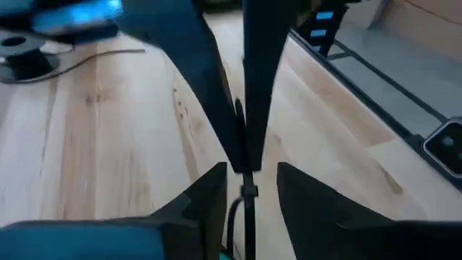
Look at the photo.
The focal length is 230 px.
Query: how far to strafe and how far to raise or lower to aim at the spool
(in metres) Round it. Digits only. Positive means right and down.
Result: -0.27, -0.04
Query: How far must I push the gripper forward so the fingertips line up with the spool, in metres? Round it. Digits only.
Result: 0.21
